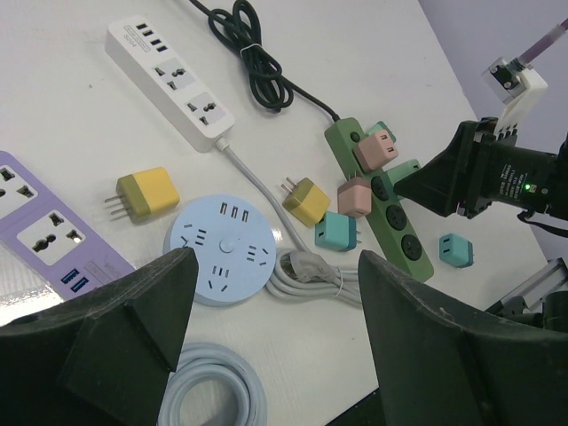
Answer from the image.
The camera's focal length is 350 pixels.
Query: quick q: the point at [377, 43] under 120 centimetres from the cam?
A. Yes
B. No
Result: A
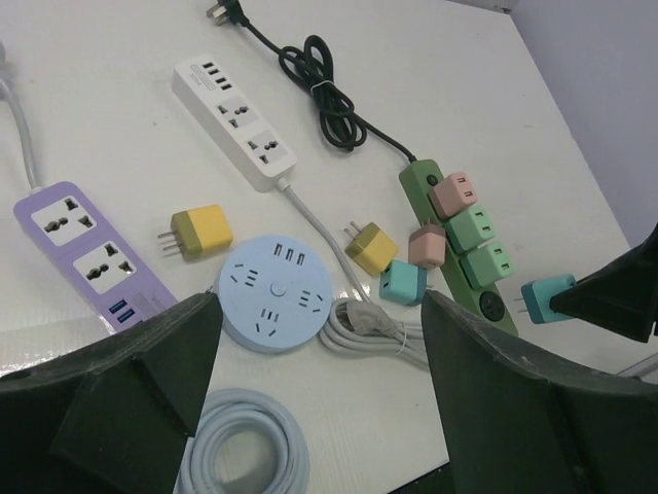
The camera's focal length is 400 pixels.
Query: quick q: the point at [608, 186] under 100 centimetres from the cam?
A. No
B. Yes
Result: B
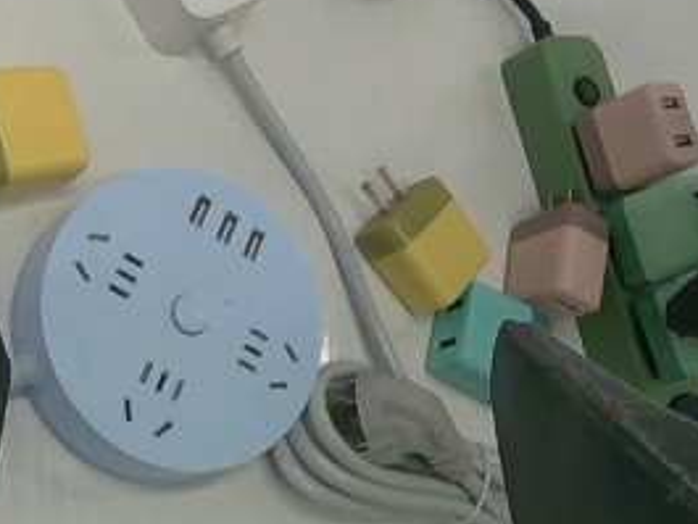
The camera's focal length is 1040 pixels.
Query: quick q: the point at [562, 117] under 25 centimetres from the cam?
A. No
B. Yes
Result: A
